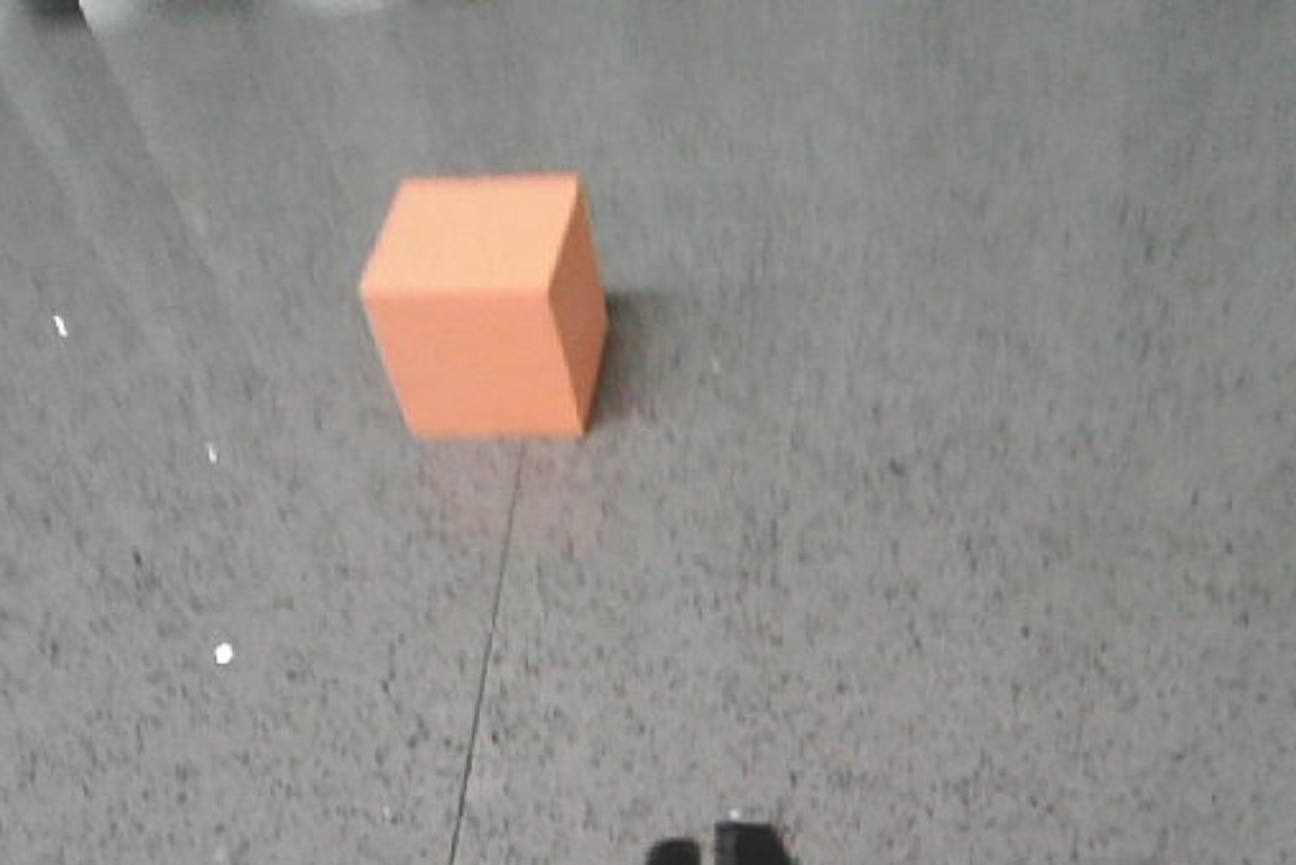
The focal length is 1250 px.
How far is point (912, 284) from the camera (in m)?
0.459
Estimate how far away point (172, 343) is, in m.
0.476
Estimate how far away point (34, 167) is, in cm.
56.9
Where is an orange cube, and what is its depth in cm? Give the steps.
Pixel: (483, 299)
Opposite edges: (479, 180), (488, 435)
Size in pixels = √((488 - 479)² + (435 - 180)²) = 255 px
True size ≈ 8.3 cm
Distance from the camera = focal length × true size / size in pixels = 1250 × 8.3 / 255 = 40.7 cm
